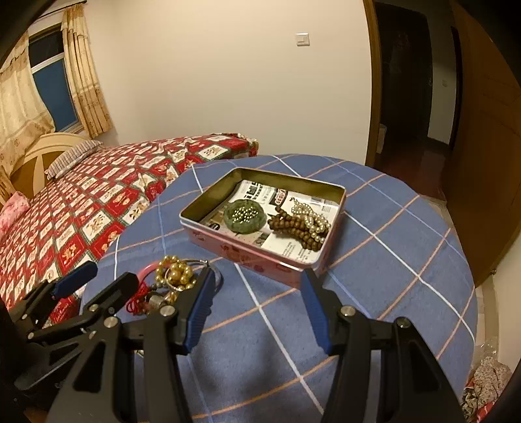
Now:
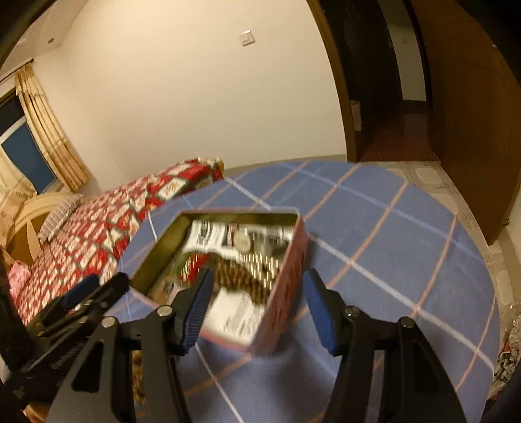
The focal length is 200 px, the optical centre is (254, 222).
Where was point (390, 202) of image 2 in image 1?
[405, 205]
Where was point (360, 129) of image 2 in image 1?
[380, 152]
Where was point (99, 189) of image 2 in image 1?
[117, 142]
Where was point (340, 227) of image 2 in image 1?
[367, 211]
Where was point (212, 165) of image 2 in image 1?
[250, 142]
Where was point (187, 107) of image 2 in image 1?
[226, 86]
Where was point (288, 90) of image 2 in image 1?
[326, 97]
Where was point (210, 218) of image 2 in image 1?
[262, 181]
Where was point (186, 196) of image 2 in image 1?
[231, 160]
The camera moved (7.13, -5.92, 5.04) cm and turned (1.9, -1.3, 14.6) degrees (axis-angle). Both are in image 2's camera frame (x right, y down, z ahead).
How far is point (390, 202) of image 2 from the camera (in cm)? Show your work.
Same point in image 1: (405, 205)
Lens distortion: too large to triangulate
Depth ~ 21.3 cm
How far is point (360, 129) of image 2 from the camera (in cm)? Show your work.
Same point in image 1: (380, 152)
Lens distortion: too large to triangulate
Depth ~ 162.6 cm
